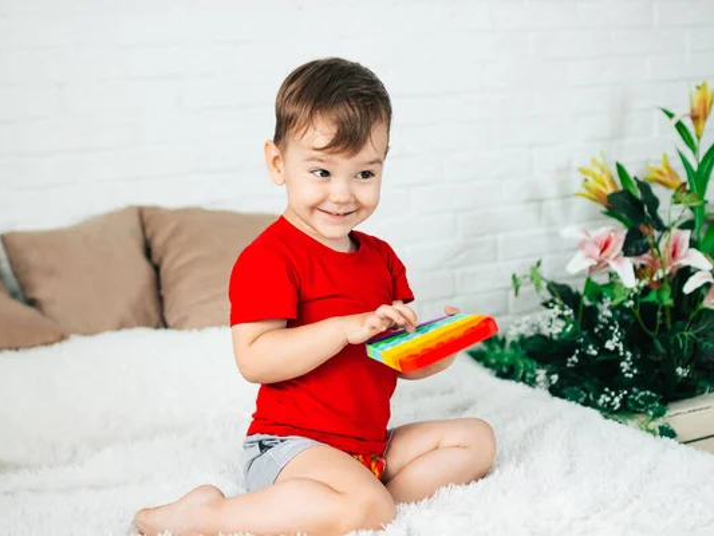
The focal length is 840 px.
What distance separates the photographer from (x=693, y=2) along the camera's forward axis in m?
2.58

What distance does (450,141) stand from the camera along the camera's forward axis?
2.33m

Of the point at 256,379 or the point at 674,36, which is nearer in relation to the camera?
the point at 256,379

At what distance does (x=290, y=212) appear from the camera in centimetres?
129

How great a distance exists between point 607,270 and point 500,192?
1.50 ft

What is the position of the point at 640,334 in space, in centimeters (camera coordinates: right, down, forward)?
(72, 17, 211)

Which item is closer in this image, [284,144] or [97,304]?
[284,144]

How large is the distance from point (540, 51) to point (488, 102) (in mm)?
226

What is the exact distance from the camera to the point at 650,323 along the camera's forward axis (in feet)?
7.05

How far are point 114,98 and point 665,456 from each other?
143 cm

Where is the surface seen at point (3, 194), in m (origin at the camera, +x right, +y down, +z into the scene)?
(-0.81, -0.17, 1.92)

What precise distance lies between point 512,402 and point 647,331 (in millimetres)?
561

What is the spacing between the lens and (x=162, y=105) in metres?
2.03

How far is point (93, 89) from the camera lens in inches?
77.5

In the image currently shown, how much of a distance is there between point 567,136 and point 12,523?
1846 mm

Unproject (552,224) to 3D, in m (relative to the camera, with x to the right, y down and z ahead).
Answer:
(0.58, -0.13, 2.51)

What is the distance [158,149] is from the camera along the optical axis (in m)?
2.04

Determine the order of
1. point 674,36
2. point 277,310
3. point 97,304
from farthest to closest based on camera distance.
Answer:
point 674,36 → point 97,304 → point 277,310

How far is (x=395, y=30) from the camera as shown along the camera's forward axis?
224 centimetres

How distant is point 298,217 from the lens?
50.1 inches

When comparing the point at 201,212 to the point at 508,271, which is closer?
the point at 201,212

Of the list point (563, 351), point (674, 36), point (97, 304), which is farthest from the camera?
point (674, 36)

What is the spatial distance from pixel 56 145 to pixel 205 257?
1.47 ft
